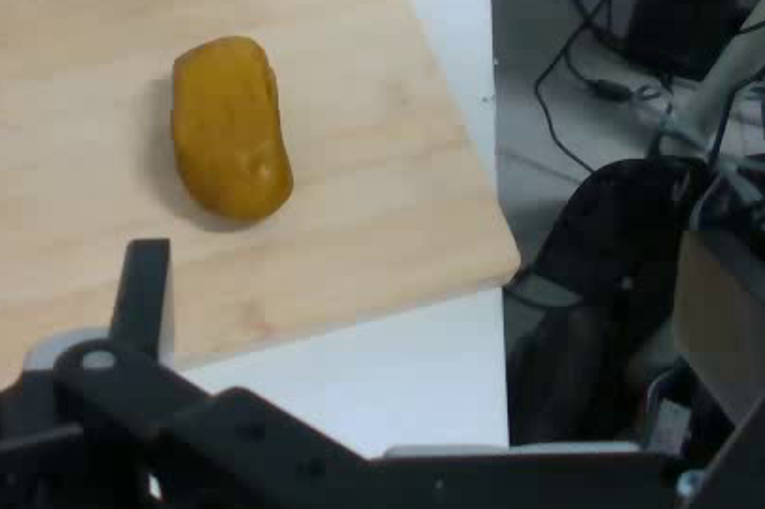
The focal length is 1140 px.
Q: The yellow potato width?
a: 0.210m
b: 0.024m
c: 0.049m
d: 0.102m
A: c
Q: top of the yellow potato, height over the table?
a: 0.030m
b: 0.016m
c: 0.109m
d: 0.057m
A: d
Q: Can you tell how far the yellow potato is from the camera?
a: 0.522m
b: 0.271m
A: a
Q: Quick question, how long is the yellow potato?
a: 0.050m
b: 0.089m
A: b
